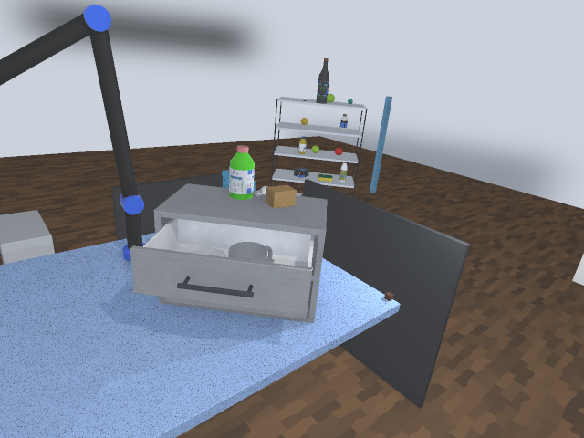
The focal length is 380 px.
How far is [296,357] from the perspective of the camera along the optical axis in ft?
2.80

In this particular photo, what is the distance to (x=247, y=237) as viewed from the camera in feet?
3.17

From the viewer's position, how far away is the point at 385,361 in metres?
1.61

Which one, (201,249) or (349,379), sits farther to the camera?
(349,379)

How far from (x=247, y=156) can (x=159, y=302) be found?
1.468 feet

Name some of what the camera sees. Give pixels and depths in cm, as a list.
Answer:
- bottle (241,174): 98.8 cm
- box (280,196): 96.9 cm

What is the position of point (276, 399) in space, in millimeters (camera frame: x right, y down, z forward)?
(-63, 714, 1503)

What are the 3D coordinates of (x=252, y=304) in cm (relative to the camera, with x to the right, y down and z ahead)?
(-8.1, 17.4, 77.3)

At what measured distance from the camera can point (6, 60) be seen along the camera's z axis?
88.6 cm

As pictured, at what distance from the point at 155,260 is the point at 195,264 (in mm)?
82

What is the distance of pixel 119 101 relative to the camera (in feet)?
3.30

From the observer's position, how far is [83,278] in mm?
1068

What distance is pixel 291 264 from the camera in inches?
37.73

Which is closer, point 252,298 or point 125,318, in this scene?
point 252,298

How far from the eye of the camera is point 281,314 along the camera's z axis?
957 millimetres

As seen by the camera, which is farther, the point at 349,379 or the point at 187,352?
the point at 349,379

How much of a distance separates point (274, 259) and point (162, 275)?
0.30 meters

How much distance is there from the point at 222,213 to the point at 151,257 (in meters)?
0.22
